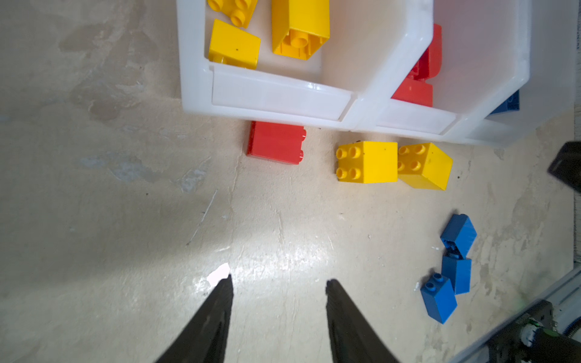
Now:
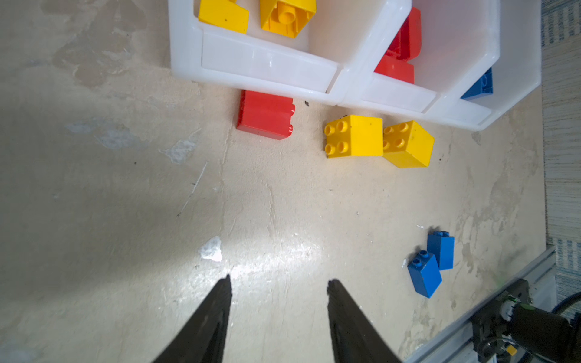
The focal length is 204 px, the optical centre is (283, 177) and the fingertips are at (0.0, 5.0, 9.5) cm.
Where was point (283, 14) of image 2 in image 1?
[295, 39]
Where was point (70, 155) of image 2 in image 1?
[85, 189]
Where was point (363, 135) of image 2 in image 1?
[376, 161]
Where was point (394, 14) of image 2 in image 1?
[413, 45]
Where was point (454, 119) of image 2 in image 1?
[475, 139]
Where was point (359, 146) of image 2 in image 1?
[372, 174]
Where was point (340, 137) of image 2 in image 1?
[352, 163]
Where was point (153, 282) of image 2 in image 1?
[162, 308]
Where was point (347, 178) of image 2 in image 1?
[358, 201]
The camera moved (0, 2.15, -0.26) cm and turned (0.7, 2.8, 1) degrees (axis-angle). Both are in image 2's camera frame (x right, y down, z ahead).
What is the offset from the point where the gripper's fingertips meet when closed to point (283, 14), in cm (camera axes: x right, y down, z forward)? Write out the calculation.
Same point in image 1: (295, 39)
Lens distortion: small, but non-square pixels can throw off triangulation
Depth by eye ≈ 15.3 cm
Right of the camera ≈ 0.0 cm
Down from the camera ≈ -11.5 cm
Offset = (right, down, depth) - fingertips = (0.0, -11.5, 15.3) - (0.0, 5.0, 9.5) = (0.0, -16.5, 5.8) cm
If I closed now, would that point be between the fingertips? no
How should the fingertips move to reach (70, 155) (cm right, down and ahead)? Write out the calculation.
Same point in image 1: (85, 189)
Lens distortion: small
With the camera's turn undone = (85, 189) rotated by (-0.7, -2.8, -1) degrees = (65, 196)
Shift in y = 196 - 155 = 41 px
Pixels from centre = 196 - 177 = 19 px
Depth = (focal length * move down - pixels from centre * move ahead) / shift = (204 * 2.15 - 19 * (-0.26)) / 41 = (438.6 - (-4.94)) / 41 = 443.54 / 41 = 10.8 cm
Right of the camera ≈ -11.3 cm
Down from the camera ≈ -1.0 cm
Offset = (right, down, depth) - fingertips = (-11.3, -1.0, 10.8) - (0.0, 5.0, 9.5) = (-11.3, -6.0, 1.3) cm
If I closed now, would that point be between the fingertips? no
